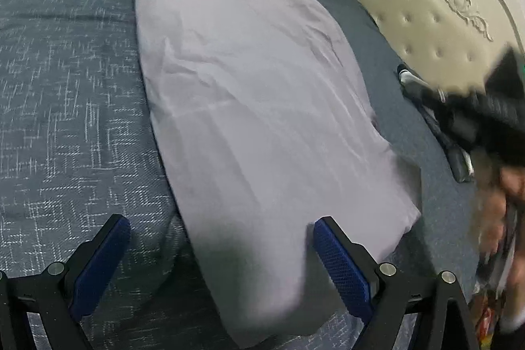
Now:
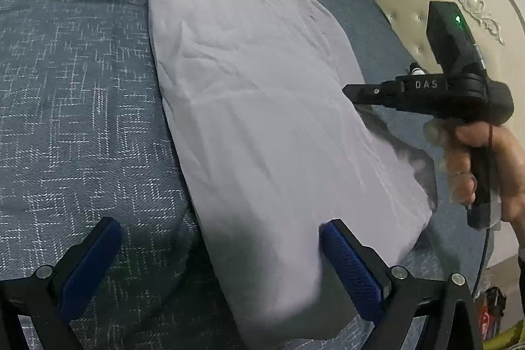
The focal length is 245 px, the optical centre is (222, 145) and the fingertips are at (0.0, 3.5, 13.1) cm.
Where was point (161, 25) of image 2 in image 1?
[147, 42]
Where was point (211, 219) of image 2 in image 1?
[197, 221]
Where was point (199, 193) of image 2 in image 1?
[184, 199]
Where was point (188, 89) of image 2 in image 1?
[170, 103]
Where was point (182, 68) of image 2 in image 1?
[165, 84]
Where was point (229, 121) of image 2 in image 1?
[207, 132]
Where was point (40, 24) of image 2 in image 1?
[34, 42]
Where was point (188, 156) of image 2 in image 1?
[173, 164]
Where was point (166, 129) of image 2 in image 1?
[153, 140]
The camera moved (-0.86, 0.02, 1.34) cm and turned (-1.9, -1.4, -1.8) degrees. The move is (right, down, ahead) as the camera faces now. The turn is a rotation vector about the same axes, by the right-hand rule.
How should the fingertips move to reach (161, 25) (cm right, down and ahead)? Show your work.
Match in image 1: (147, 42)
Lens distortion: too large to triangulate
Estimated depth: about 16.6 cm
Right of the camera: about -4.7 cm
Down from the camera: about -9.1 cm
Offset = (right, down, depth) - fingertips = (-4.7, -9.1, 16.6) - (0.0, 3.5, 13.1) = (-4.7, -12.6, 3.5) cm
Between the fingers? no
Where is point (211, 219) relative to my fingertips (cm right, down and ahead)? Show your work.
Match in image 1: (197, 221)
Lens distortion: too large to triangulate
Estimated depth: about 12.2 cm
Right of the camera = (x - centre x) * depth / focal length = (211 - 222) * 12.2 / 245 = -0.5 cm
Down from the camera = (y - centre y) * depth / focal length = (219 - 145) * 12.2 / 245 = 3.7 cm
Offset = (right, down, depth) - fingertips = (-0.5, 3.7, 12.2) - (0.0, 3.5, 13.1) = (-0.5, 0.2, -0.9) cm
Between the fingers? yes
